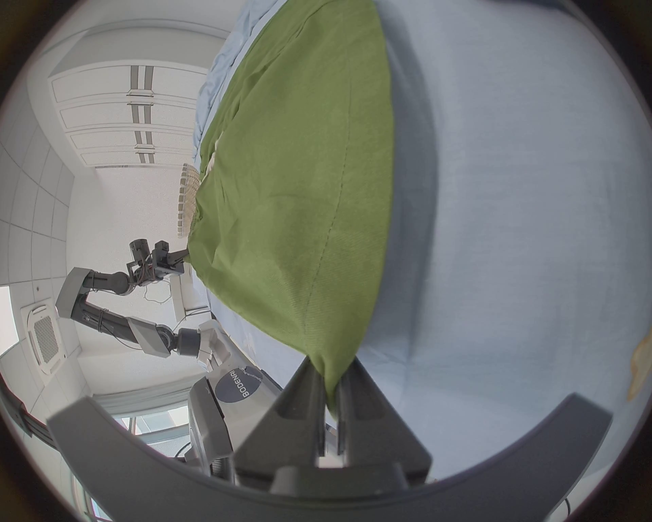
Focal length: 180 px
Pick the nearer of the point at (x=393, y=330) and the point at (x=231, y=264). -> Between the point at (x=231, y=264) and the point at (x=393, y=330), the nearer to the camera turns out to be the point at (x=393, y=330).
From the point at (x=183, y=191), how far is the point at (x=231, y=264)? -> Taking depth into account, the point at (x=183, y=191) and the point at (x=231, y=264) are 47.7 cm apart.
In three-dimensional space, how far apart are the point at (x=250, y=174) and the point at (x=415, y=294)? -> The real-world distance between the point at (x=250, y=174) and the point at (x=415, y=294) is approximately 17.6 cm.
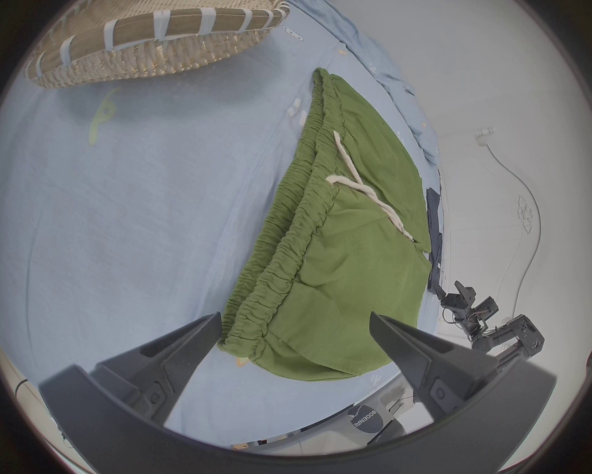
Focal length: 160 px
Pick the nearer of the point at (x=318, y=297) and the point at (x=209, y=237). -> Between the point at (x=209, y=237) and the point at (x=318, y=297), the nearer to the camera turns out to be the point at (x=209, y=237).
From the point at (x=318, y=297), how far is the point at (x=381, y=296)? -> Taking depth into account, the point at (x=318, y=297) and the point at (x=381, y=296) are 13.1 cm apart.
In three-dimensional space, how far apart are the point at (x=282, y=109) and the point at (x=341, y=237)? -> The real-world distance between the point at (x=282, y=109) and the point at (x=341, y=237) is approximately 14.9 cm.
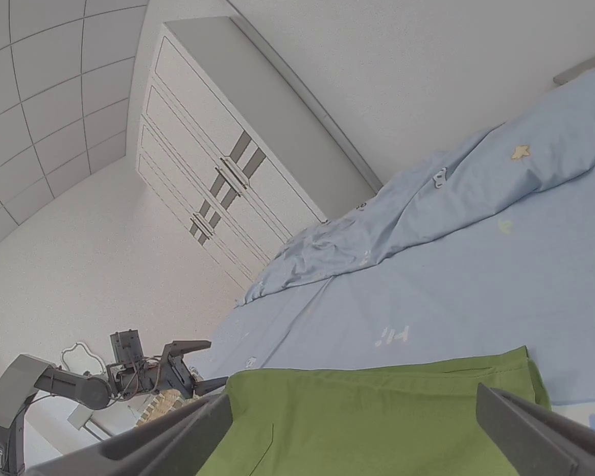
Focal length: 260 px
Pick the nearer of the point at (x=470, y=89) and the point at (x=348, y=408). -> Between the point at (x=348, y=408) and the point at (x=470, y=89), the nearer to the camera turns out to be the point at (x=348, y=408).
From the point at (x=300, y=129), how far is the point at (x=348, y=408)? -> Taking depth into account, the point at (x=300, y=129) and the point at (x=348, y=408) are 151.6 cm apart.
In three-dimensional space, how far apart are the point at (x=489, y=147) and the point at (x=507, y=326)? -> The real-world distance between the point at (x=489, y=147) and the point at (x=507, y=326) is approximately 39.1 cm.
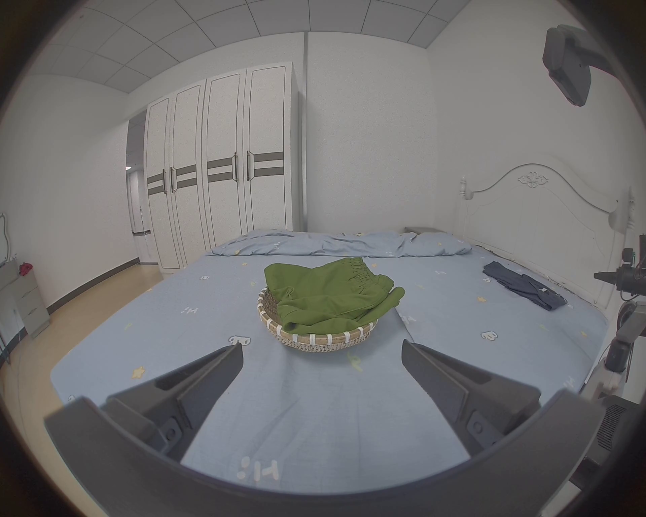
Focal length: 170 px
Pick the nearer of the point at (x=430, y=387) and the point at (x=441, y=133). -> Between the point at (x=441, y=133) and the point at (x=430, y=387), the nearer to the camera turns out to be the point at (x=430, y=387).
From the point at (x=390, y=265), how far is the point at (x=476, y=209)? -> Taking depth into account, the point at (x=390, y=265) and the point at (x=476, y=209) are 112.9 cm apart.
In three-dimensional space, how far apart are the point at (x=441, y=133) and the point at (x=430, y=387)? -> The real-world distance between the point at (x=441, y=133) and the point at (x=430, y=387) is approximately 244.1 cm.
